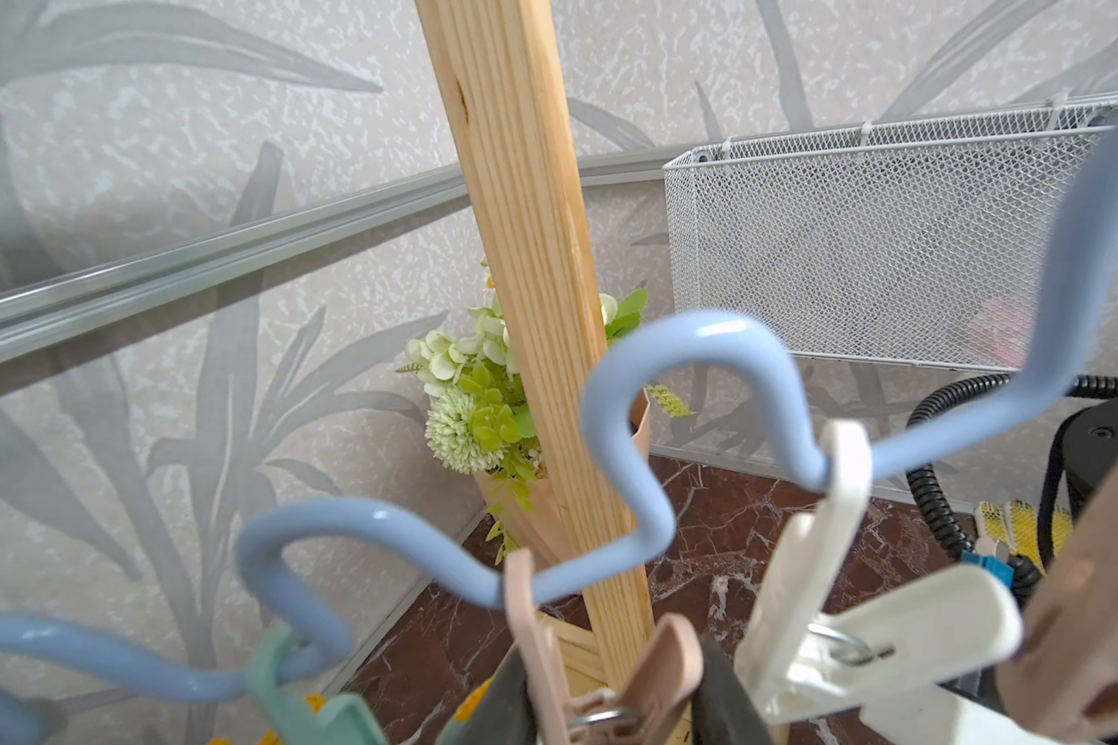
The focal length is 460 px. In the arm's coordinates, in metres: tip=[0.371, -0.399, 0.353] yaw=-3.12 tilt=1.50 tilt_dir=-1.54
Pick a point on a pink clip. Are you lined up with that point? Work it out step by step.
Pink clip: at (661, 673)
Spot straight below the gripper: (615, 664)
Offset right in the picture ≈ 0.010 m
Offset up in the picture ≈ -0.012 m
Picture right, in the arm's axes = (cos(yaw), sin(yaw)) = (cos(-3.12), sin(-3.12)) = (-1.000, -0.022)
Picture up, in the arm's axes = (-sin(yaw), cos(yaw)) = (0.022, -1.000)
Move = offset right × picture right + offset up × picture up = 0.010 × (-1.000, -0.022) + (-0.012) × (0.022, -1.000) = (-0.010, 0.012) m
New position = tip + move = (0.371, -0.399) + (-0.010, 0.012) = (0.361, -0.387) m
Distance to move = √((-0.010)² + 0.012²) = 0.016 m
Lined up (within 0.02 m)? 0.016 < 0.02, so yes
